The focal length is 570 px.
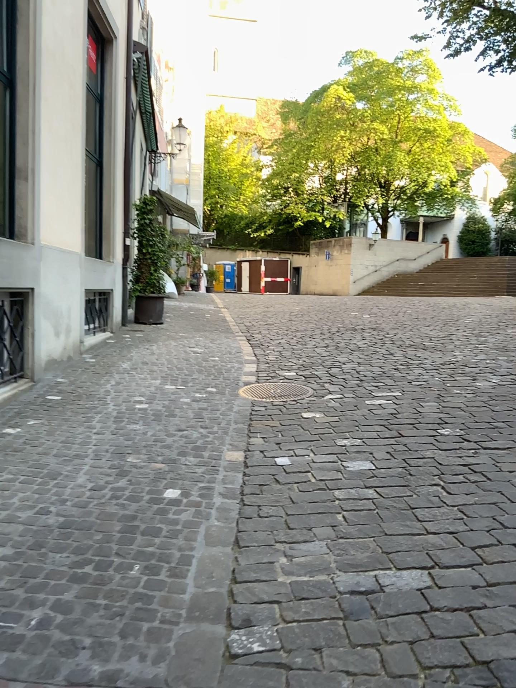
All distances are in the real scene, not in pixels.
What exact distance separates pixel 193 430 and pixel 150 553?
169 centimetres

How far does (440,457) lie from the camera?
372 cm

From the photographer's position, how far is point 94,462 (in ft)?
11.4

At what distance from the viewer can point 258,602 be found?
2.15 meters

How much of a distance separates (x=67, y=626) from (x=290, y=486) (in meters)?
1.50

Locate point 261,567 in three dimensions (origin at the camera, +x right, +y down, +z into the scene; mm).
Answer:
(16, 959, 2383)

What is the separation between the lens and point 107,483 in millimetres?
3150

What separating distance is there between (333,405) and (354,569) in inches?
98.7

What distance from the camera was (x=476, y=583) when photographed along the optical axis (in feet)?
7.56

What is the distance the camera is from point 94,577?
2.26m

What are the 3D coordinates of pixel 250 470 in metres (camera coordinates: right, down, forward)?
(-0.04, 0.80, 3.42)

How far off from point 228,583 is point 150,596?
31 cm

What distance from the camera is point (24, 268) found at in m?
4.61

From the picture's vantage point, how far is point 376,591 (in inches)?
87.6

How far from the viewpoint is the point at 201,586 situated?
2.24 metres

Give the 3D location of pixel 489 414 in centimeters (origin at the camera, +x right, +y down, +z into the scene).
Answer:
(187, 62, 461)

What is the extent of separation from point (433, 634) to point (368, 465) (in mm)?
1584
